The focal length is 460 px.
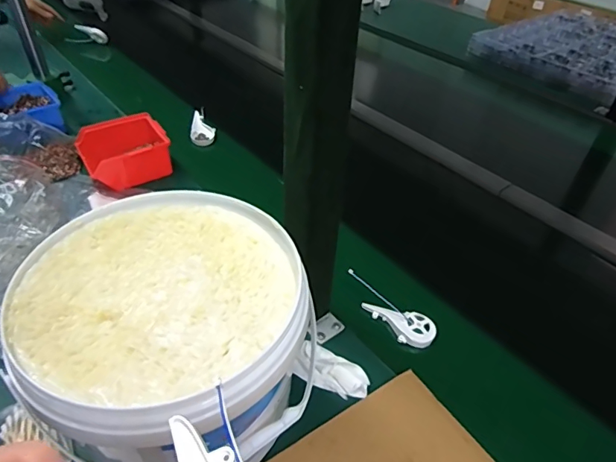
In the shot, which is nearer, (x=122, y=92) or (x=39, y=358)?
(x=39, y=358)

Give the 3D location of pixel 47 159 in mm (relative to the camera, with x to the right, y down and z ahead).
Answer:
(-458, -125, 810)

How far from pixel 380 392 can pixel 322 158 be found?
0.847 feet

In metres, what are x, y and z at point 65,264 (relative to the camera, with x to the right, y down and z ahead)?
(-0.207, 0.029, 0.393)

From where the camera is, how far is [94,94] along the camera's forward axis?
1.068 metres

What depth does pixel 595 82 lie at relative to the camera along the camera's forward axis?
109.4 cm

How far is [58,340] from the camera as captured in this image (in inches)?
13.60

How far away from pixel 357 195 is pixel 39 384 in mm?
894

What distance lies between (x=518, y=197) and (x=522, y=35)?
0.785m

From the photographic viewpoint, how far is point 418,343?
0.560 metres

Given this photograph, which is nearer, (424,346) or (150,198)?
(150,198)

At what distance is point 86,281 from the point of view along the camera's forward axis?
392 millimetres

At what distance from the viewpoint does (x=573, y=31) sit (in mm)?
1386

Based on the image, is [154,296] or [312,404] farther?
[312,404]

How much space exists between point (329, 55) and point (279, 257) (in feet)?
0.570

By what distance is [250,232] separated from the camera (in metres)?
0.434

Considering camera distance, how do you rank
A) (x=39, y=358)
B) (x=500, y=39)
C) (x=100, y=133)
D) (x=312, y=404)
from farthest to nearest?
1. (x=500, y=39)
2. (x=100, y=133)
3. (x=312, y=404)
4. (x=39, y=358)

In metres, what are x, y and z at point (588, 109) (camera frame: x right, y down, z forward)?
(0.667, -0.289, 1.093)

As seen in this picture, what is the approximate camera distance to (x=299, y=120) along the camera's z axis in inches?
15.37

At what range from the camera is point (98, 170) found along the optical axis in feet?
2.371

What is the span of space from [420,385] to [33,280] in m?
0.388

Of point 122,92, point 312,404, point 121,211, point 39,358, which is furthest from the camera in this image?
point 122,92

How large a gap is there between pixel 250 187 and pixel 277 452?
558mm
